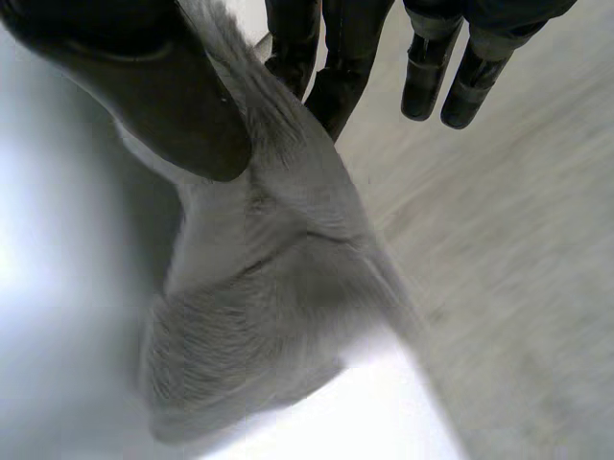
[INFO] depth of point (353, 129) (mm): 792
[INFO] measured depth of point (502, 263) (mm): 607
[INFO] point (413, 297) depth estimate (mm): 674
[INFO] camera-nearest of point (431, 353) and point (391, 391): point (391, 391)
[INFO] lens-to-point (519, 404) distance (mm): 566
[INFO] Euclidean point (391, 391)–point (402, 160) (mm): 418
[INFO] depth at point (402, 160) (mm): 724
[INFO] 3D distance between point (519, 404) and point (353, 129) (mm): 570
